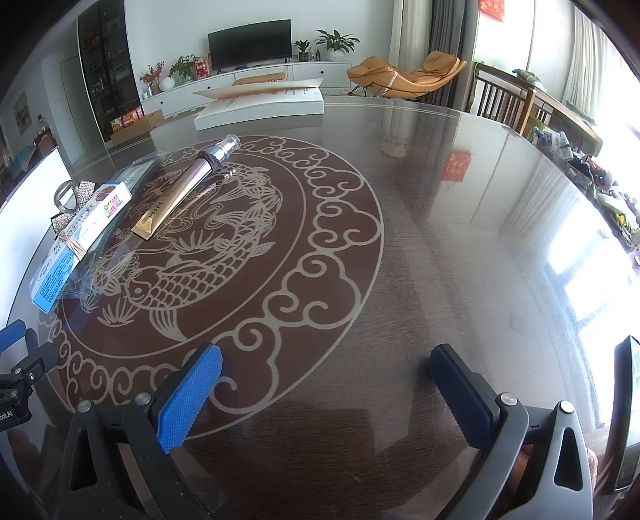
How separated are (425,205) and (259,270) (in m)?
0.140

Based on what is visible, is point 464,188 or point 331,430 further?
point 464,188

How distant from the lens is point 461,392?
0.077m

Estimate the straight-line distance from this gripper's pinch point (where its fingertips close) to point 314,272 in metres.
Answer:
0.042

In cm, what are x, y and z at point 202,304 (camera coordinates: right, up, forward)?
(-7.1, -1.7, 13.2)

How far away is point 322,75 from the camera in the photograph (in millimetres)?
1948

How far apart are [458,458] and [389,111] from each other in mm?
448

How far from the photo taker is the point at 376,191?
0.195m

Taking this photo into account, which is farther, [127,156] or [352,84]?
[352,84]

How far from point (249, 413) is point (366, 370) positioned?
0.195 ft

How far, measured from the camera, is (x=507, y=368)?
0.347 feet

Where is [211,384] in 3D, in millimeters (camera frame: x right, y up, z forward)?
(-52, -50, 97)

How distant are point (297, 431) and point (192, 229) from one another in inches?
6.19

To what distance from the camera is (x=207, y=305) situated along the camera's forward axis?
0.432ft

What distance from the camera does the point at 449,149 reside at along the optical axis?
26.0cm

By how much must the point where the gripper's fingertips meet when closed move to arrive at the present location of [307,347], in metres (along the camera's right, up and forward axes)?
(-0.009, 0.001, -0.010)

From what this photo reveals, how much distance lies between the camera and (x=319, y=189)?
0.638ft

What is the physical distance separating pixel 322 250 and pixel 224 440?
0.402 ft

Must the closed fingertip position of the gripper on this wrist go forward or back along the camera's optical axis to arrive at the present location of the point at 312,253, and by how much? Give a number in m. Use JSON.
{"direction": "forward", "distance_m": 0.025}

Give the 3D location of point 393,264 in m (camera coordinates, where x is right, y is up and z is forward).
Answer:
(0.043, 0.007, 0.149)

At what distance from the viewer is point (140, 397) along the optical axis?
0.063m

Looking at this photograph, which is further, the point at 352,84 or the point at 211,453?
the point at 352,84

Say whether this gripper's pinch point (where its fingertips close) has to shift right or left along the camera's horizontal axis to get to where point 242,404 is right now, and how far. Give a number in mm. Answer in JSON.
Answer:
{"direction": "left", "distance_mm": 39}

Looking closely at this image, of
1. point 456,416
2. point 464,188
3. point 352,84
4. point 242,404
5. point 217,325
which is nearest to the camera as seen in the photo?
point 456,416

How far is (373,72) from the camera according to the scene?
1.298 metres

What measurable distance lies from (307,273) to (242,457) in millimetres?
107

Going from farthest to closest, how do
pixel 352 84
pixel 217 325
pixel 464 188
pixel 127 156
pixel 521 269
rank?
pixel 352 84
pixel 127 156
pixel 464 188
pixel 521 269
pixel 217 325
